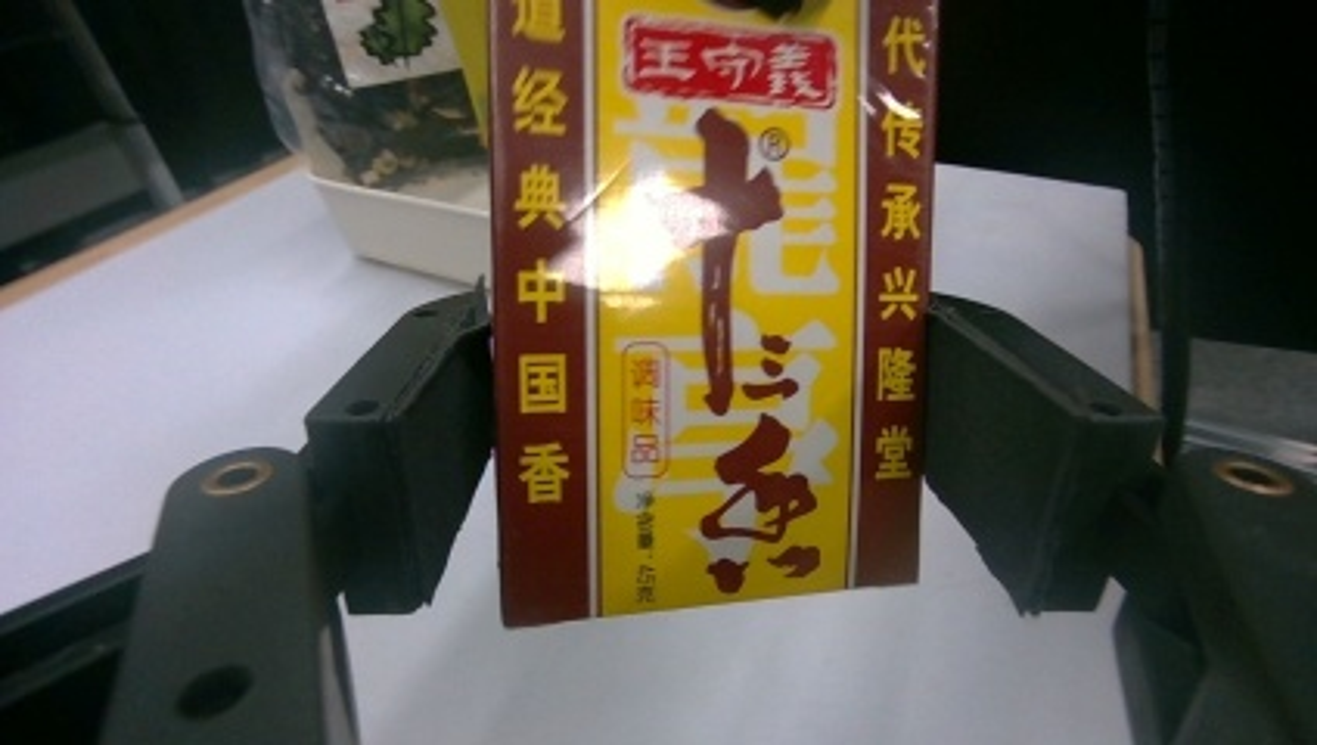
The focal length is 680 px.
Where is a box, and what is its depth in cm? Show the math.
Pixel: (709, 128)
Opposite edges: (495, 313), (924, 313)
Span in pixels = 924 - 495 = 429 px
Real span: about 5.2 cm
Depth = focal length * real span / span in pixels = 680 * 5.2 / 429 = 8.2 cm
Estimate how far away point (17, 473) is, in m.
0.253
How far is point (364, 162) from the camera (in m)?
0.333
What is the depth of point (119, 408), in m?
0.280
